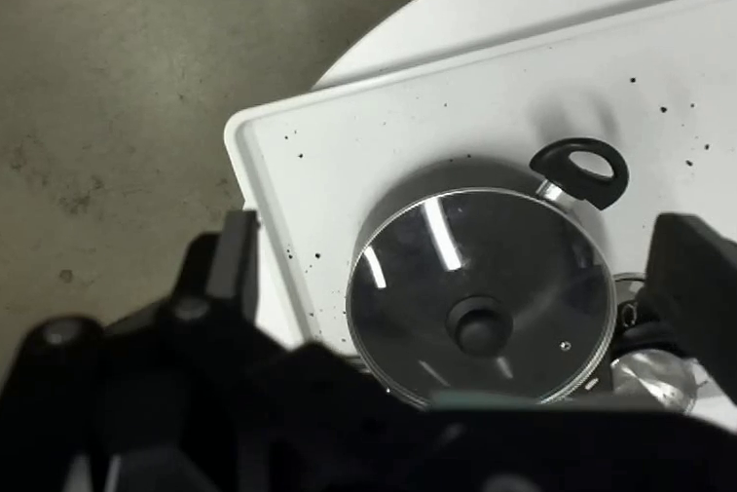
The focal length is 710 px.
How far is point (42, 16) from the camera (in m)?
1.537
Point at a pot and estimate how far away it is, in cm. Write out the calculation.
Location: (482, 309)
Edges: (350, 275), (608, 269)
Size in the image = sqrt((608 - 350)^2 + (275 - 269)^2) = 258 px
True size: about 23.8 cm
Distance = focal length * true size / size in the image = 710 * 23.8 / 258 = 65.5 cm
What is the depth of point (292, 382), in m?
0.092
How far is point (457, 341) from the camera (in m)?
0.648
